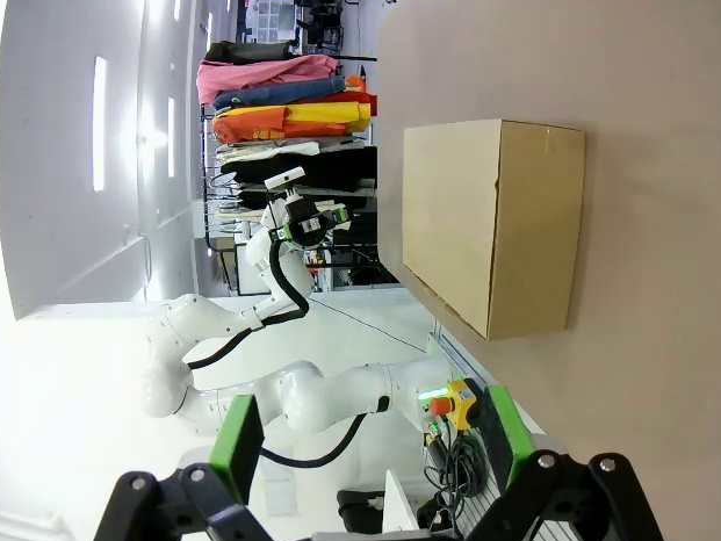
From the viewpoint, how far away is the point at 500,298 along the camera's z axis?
33.0 centimetres

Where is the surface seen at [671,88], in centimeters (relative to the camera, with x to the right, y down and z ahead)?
(20.7, -12.3, 20.7)

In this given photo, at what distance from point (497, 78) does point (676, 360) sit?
0.36 m

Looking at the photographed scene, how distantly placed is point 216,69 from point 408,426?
2.21m

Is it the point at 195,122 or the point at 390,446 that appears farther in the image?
the point at 195,122

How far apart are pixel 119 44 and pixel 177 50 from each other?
2.18 meters

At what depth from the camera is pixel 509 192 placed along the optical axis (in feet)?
1.00

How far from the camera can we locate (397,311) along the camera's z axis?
209.4cm

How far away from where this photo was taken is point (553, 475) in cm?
8.8

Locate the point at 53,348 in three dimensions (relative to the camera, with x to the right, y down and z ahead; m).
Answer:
(-1.594, 0.399, 1.748)

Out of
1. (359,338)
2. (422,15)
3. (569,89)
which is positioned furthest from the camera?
(359,338)

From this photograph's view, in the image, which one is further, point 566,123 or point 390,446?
point 390,446

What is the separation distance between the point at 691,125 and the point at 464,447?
81.7 centimetres

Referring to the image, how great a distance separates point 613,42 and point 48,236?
9.271ft

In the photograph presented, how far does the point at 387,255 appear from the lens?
0.99m

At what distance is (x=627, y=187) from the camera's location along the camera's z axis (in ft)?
0.87

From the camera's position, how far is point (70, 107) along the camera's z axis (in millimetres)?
2260

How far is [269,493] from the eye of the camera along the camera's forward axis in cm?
228.2

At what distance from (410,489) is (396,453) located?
243 mm

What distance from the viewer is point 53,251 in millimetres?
2180

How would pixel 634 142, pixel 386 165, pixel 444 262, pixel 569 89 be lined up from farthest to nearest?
pixel 386 165
pixel 444 262
pixel 569 89
pixel 634 142

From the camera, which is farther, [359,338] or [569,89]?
[359,338]

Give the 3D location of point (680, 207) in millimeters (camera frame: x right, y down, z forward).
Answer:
(210, -43, 217)
